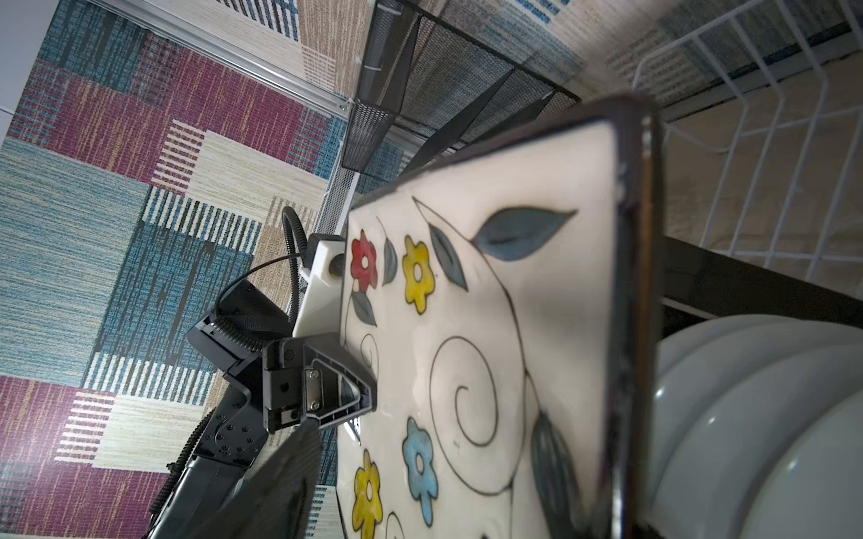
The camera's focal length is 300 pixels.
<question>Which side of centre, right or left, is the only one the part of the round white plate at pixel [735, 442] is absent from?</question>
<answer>left</answer>
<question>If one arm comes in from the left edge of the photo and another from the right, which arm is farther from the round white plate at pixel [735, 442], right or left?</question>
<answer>left</answer>
